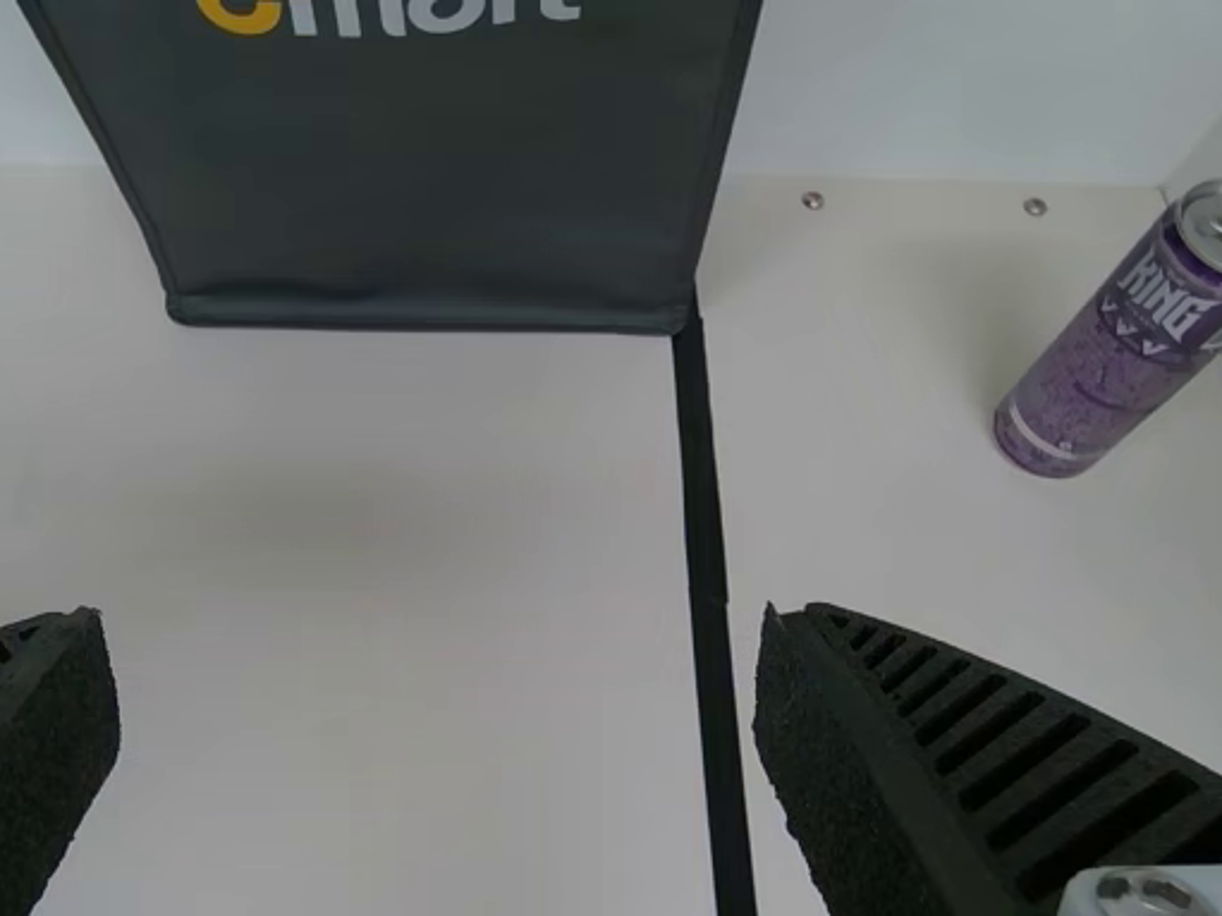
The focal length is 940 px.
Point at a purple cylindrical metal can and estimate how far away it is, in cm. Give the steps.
Pixel: (1184, 292)
Edge pixels: (1101, 293), (1195, 374)
Apparent span = sqrt((1195 - 1101)^2 + (374 - 293)^2) = 124 px
Real span: about 5.4 cm
Depth = focal length * real span / apparent span = 940 * 5.4 / 124 = 40.9 cm
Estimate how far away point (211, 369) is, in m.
0.523
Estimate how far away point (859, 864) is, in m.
0.086
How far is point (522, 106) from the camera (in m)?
0.408
